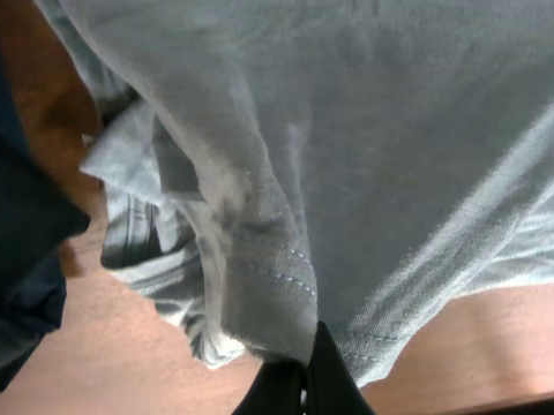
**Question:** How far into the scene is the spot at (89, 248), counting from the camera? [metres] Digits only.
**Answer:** 0.221

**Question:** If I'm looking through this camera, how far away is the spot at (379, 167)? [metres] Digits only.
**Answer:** 0.175

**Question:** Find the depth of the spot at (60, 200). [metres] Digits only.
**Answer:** 0.180

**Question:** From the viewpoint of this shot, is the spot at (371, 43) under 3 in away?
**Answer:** No.

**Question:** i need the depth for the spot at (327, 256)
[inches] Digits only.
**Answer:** 7.1

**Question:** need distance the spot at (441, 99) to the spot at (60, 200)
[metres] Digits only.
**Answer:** 0.179

